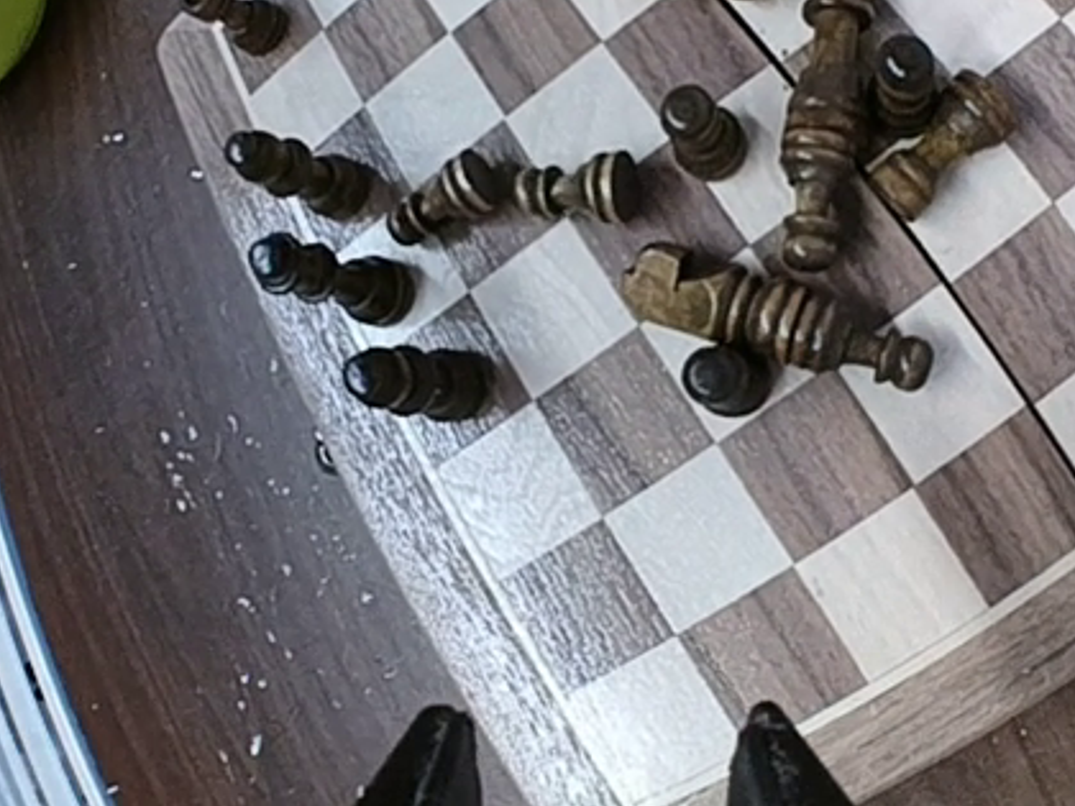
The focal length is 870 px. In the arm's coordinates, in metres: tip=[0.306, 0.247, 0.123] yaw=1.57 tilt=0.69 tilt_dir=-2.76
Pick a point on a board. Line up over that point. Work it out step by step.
Board: at (628, 566)
Spot straight below the gripper: (722, 619)
Offset right in the picture ≈ -0.020 m
Offset up in the picture ≈ 0.011 m
Picture right, in the arm's axes = (cos(yaw), sin(yaw)) = (cos(1.57), sin(1.57)) = (0.001, 1.000)
Picture up, in the arm's axes = (-sin(yaw), cos(yaw)) = (-1.000, 0.001)
Move = offset right * picture right + offset up * picture up = -0.020 * (0.001, 1.000) + 0.011 * (-1.000, 0.001) = (-0.011, -0.020) m
Goal = tip + move = (0.306, 0.247) + (-0.011, -0.020) = (0.295, 0.227) m
Length of the move = sqrt((-0.011)^2 + (-0.020)^2) = 0.023 m
Lined up to begin with (within 0.02 m)? 0.023 >= 0.02, so no
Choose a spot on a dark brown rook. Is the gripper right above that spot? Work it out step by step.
Dark brown rook: at (252, 21)
Spot straight below the gripper: (722, 619)
Offset right in the picture ≈ -0.123 m
Offset up in the picture ≈ 0.156 m
Picture right, in the arm's axes = (cos(yaw), sin(yaw)) = (cos(1.57), sin(1.57)) = (0.001, 1.000)
Picture up, in the arm's axes = (-sin(yaw), cos(yaw)) = (-1.000, 0.001)
Move = offset right * picture right + offset up * picture up = -0.123 * (0.001, 1.000) + 0.156 * (-1.000, 0.001) = (-0.156, -0.123) m
Goal = tip + move = (0.306, 0.247) + (-0.156, -0.123) = (0.150, 0.124) m
Length of the move = sqrt((-0.156)^2 + (-0.123)^2) = 0.199 m
Lined up (within 0.02 m)? 0.199 >= 0.02, so no
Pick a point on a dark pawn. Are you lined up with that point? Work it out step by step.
Dark pawn: at (446, 385)
Spot straight below the gripper: (722, 619)
Offset right in the picture ≈ -0.056 m
Offset up in the picture ≈ 0.051 m
Picture right, in the arm's axes = (cos(yaw), sin(yaw)) = (cos(1.57), sin(1.57)) = (0.001, 1.000)
Picture up, in the arm's axes = (-sin(yaw), cos(yaw)) = (-1.000, 0.001)
Move = offset right * picture right + offset up * picture up = -0.056 * (0.001, 1.000) + 0.051 * (-1.000, 0.001) = (-0.051, -0.056) m
Goal = tip + move = (0.306, 0.247) + (-0.051, -0.056) = (0.255, 0.191) m
Length of the move = sqrt((-0.051)^2 + (-0.056)^2) = 0.076 m
Lined up (within 0.02 m)? 0.076 >= 0.02, so no
